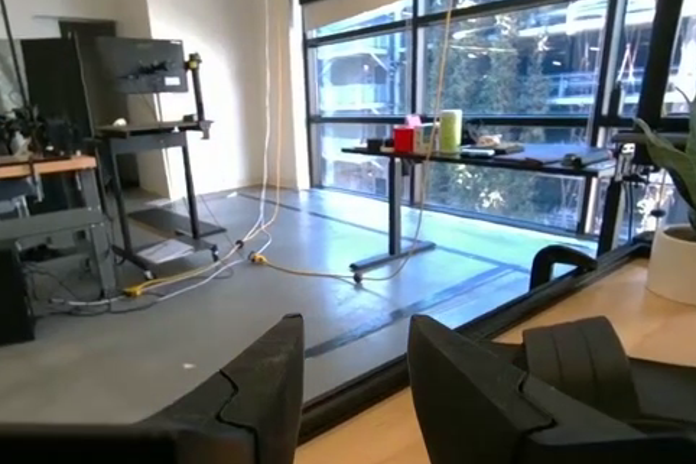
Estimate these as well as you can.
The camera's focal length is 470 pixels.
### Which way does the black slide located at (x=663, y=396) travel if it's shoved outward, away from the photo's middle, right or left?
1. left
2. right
2. right

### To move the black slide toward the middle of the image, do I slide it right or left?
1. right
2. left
2. left

